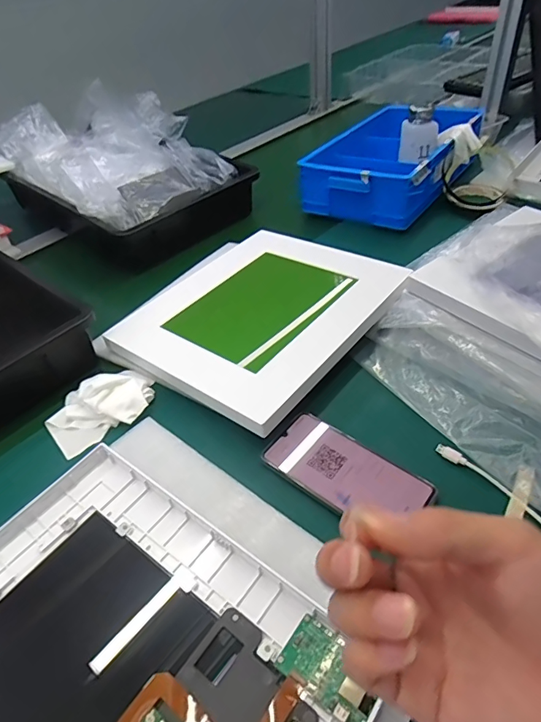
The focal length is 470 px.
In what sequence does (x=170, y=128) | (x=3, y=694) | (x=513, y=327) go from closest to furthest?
(x=513, y=327)
(x=3, y=694)
(x=170, y=128)

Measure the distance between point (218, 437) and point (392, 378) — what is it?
0.196 meters

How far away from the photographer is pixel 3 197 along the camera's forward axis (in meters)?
0.860

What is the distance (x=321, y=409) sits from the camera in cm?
50.1

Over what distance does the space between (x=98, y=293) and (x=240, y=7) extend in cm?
90.4

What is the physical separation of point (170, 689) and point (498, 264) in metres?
0.473

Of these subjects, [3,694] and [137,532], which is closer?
[137,532]

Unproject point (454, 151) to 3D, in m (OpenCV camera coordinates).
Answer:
(0.290, -0.330, 0.739)

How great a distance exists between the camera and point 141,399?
19.23 inches

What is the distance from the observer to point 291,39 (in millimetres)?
1153

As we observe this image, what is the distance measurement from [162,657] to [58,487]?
1.916 ft

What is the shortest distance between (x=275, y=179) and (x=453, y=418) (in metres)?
1.074

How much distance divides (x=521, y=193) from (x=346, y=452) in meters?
0.580

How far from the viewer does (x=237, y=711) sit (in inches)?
11.59

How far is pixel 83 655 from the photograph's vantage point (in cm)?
77.5

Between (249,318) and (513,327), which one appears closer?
(513,327)

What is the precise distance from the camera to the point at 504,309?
463mm

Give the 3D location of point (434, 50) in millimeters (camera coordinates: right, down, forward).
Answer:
(431, -816, 1229)

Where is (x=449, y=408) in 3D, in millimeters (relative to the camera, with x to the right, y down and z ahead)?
(180, 48, 470)

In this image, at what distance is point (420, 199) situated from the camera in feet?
2.397

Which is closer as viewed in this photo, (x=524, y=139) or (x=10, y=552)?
(x=10, y=552)

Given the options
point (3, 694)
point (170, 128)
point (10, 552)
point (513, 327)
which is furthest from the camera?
point (170, 128)

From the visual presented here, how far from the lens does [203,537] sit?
38.5 cm
